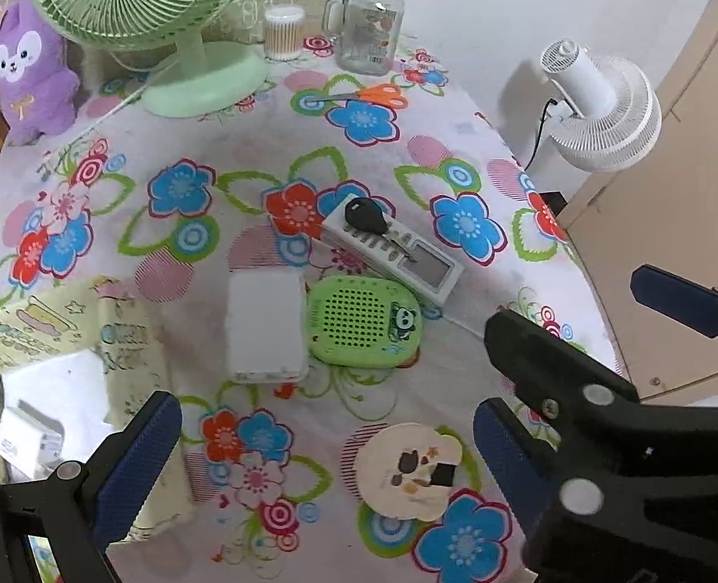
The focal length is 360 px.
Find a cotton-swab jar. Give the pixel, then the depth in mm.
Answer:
(283, 34), 388 mm

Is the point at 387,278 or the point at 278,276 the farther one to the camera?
the point at 387,278

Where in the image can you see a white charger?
[29, 441]

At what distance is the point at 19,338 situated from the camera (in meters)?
0.172

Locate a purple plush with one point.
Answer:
(31, 72)

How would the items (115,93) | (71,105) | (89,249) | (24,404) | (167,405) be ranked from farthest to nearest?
(115,93) > (71,105) > (89,249) > (24,404) > (167,405)

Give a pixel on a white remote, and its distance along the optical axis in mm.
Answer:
(398, 251), 296 mm

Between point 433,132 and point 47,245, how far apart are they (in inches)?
17.96

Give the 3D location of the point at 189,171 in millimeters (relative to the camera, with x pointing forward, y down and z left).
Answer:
(326, -124, 172)

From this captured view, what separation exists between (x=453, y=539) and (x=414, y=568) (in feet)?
0.123

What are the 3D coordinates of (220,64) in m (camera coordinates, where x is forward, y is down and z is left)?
(0.378, -0.300, 0.174)

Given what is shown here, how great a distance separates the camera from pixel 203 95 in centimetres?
35.9

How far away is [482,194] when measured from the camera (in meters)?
0.364

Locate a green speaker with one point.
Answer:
[363, 321]

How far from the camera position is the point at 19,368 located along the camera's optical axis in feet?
0.656

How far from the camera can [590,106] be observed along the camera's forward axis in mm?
528

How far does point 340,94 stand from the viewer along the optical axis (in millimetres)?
403

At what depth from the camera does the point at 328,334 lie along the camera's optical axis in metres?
0.272

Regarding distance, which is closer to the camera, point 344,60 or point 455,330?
point 455,330

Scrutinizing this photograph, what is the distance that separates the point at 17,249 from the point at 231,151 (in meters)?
0.275

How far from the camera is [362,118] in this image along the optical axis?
1.273ft

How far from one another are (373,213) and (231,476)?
0.236 m

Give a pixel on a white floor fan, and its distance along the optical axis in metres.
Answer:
[603,107], 0.519 metres
